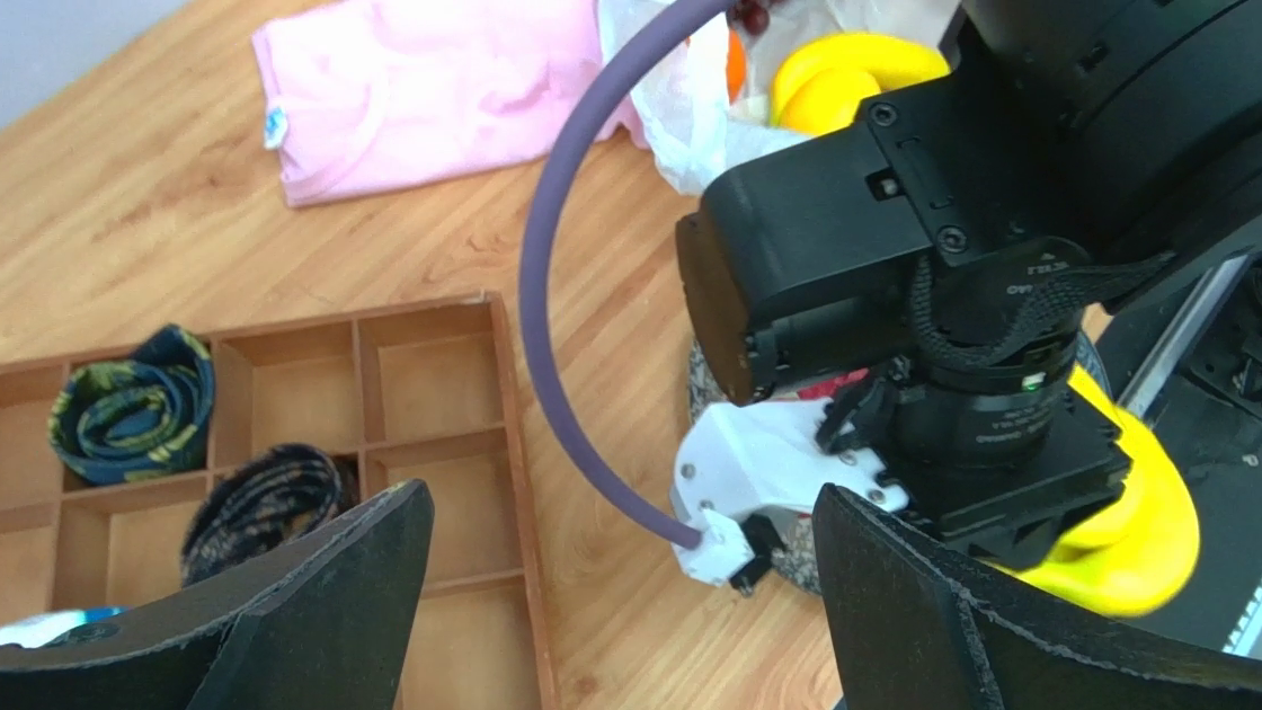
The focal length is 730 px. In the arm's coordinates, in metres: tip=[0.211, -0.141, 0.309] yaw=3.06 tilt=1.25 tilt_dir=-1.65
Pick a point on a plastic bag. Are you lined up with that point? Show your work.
Plastic bag: pixel (712, 144)
Spot straight below the gripper: (626, 632)
Gap right in the image ≈ 0.044 m
Gap up in the image ≈ 0.246 m
Image right, in the arm's axes = (cos(yaw), sin(yaw)) = (cos(3.06), sin(3.06)) = (-0.997, 0.082)
Image up, in the arm's axes = (-sin(yaw), cos(yaw)) = (-0.082, -0.997)
Move = gap right * image right + gap up * image up = 0.044 * (-0.997, 0.082) + 0.246 * (-0.082, -0.997) = (-0.064, -0.242) m
New position = tip + move = (0.211, -0.141) + (-0.064, -0.242) = (0.147, -0.383) m
Length of the move = sqrt((-0.064)^2 + (-0.242)^2) = 0.250 m
Lined up (within 0.02 m)? 0.250 >= 0.02, so no
